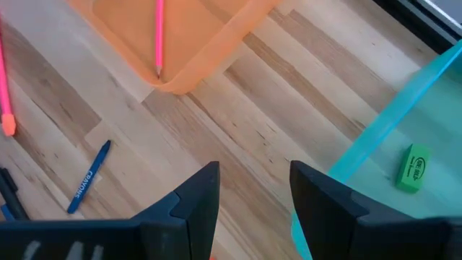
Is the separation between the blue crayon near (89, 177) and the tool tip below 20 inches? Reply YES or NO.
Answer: YES
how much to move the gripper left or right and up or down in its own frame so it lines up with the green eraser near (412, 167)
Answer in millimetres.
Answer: 174 millimetres right and 66 millimetres down
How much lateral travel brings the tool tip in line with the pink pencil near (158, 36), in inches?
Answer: 4.0 inches left
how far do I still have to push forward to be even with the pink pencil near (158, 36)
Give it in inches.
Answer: 7.6 inches
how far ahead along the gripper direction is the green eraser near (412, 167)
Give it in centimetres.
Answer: 11.8 centimetres
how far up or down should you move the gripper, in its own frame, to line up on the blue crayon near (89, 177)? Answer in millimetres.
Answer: 84 millimetres down
